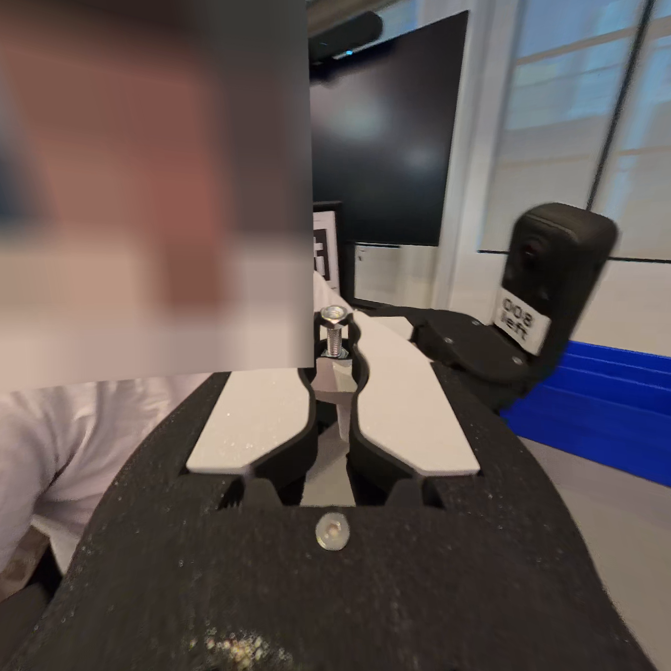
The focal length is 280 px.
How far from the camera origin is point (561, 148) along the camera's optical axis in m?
2.12

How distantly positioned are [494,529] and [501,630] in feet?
0.05

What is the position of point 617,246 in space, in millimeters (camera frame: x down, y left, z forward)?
(-660, -2094, 2089)

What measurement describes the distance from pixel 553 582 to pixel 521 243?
0.16 meters

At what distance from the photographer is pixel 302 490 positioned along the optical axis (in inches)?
13.90

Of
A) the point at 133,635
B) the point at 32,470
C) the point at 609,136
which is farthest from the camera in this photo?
the point at 609,136

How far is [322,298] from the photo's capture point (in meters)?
0.46

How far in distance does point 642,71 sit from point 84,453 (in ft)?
10.56

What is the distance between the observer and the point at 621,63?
1.84 m

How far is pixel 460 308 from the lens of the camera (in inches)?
111.32

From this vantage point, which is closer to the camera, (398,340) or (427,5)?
(398,340)

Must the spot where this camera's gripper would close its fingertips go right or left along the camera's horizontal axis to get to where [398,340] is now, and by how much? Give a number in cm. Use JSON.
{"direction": "right", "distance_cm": 2.4}

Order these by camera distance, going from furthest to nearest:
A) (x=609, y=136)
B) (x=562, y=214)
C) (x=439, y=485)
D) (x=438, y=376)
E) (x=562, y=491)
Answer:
(x=609, y=136), (x=562, y=491), (x=562, y=214), (x=438, y=376), (x=439, y=485)

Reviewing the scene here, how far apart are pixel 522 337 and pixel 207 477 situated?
0.627 feet

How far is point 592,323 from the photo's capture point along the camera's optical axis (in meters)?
2.24

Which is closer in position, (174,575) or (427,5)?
(174,575)

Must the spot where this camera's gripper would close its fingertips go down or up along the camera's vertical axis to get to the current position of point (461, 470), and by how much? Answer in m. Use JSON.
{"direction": "down", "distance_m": 0.040}

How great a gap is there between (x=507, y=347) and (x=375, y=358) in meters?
0.13

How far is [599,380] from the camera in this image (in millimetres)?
512

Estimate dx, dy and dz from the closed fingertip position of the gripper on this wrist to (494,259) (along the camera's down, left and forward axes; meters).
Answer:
(-0.673, -1.437, 2.398)

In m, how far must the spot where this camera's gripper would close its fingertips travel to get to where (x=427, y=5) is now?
3.09

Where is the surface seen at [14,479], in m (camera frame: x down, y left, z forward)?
(0.105, 0.235, 0.206)

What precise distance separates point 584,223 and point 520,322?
6.2 cm

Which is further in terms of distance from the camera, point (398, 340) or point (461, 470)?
point (398, 340)

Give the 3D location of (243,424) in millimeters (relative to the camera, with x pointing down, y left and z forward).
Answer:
(23, 24, 72)

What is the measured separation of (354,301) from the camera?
2090mm

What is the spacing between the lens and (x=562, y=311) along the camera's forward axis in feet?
0.50
